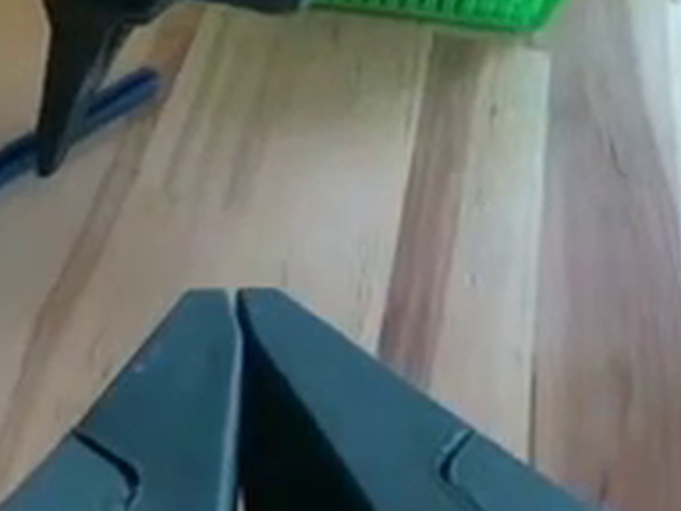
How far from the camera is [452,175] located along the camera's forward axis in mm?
403

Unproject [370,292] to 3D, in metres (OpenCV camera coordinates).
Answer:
(0.007, 0.011, 0.363)

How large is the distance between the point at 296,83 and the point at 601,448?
0.168 meters

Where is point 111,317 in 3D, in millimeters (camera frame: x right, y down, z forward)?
(-69, 19, 342)

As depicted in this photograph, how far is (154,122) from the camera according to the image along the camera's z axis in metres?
0.401

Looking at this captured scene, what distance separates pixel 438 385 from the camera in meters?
0.343

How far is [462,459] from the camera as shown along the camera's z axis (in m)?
0.074

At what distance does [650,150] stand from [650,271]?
58 mm

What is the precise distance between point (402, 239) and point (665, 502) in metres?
0.107

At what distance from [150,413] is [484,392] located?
274mm

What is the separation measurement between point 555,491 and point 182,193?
317mm

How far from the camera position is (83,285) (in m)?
0.349

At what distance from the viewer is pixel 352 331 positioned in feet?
1.156

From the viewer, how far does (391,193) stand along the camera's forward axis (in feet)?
1.287

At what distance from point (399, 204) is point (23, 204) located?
124 mm

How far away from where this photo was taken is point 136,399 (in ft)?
0.260

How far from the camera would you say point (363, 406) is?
0.265 feet

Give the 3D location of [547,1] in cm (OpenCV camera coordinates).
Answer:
(7.6, -9.6, 44.4)
